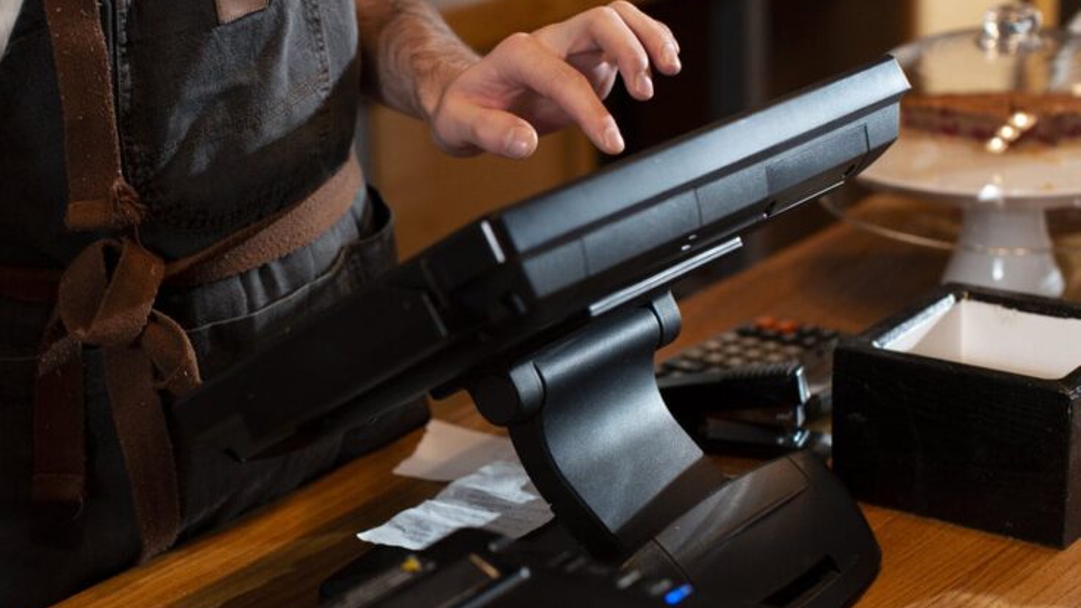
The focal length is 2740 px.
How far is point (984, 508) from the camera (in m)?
1.48
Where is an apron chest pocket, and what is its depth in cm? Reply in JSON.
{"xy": [225, 84], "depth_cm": 157.2}
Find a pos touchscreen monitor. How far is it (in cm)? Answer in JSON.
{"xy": [597, 347], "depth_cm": 135.7}
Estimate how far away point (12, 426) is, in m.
1.63
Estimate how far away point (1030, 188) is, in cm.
175.5
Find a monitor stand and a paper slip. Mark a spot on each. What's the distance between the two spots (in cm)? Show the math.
Monitor stand: at (669, 476), depth ~ 139.4 cm
Paper slip: at (469, 510), depth ~ 152.7 cm
Difference in the image plane ~ 9.8 cm
Depth difference = 152.7 - 139.4 = 13.3 cm
Total distance = sqrt(difference in the image plane**2 + depth difference**2) = sqrt(9.8**2 + 13.3**2) = 16.5 cm
